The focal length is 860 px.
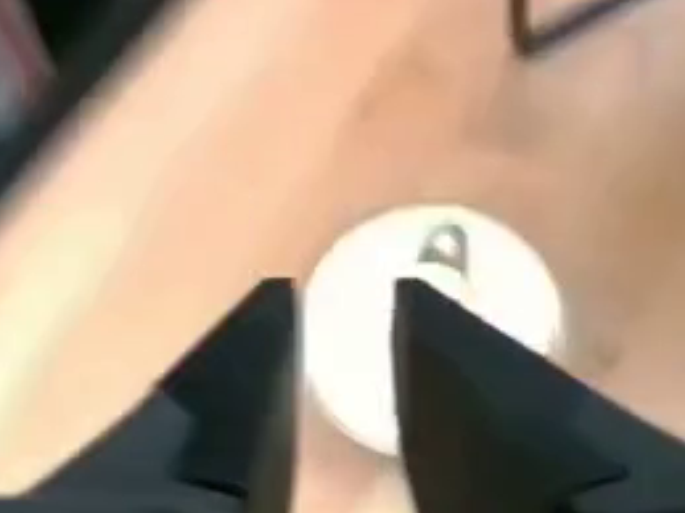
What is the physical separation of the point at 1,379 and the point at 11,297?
0.037 m

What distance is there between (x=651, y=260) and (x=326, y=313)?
0.118 meters

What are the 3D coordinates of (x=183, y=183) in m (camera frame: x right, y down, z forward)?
(-0.071, -0.032, 0.371)

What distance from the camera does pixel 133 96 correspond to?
398 mm

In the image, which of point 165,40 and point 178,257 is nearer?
point 178,257

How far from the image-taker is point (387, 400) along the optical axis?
29.9cm

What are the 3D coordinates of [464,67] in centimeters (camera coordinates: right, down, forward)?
(5.2, -8.3, 37.8)

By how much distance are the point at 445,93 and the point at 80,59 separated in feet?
0.564

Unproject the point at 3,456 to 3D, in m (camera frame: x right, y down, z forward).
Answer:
(-0.134, 0.078, 0.331)

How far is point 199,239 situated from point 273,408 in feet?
0.947

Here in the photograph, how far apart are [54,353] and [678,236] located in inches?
9.64

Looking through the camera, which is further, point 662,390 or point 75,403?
point 75,403

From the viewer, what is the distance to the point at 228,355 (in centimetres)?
8.3

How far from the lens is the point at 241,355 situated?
0.272 feet

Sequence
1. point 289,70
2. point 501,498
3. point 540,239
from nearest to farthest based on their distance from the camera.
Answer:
point 501,498, point 540,239, point 289,70

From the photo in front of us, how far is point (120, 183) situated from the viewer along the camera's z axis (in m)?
0.377

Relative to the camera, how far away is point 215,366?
0.266 ft

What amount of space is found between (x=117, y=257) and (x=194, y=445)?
0.307 metres

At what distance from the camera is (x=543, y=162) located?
13.63 inches

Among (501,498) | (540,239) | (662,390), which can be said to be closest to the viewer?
(501,498)

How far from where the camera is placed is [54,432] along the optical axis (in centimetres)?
33.2

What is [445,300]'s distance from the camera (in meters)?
0.101

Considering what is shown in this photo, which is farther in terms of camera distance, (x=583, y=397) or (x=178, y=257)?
(x=178, y=257)
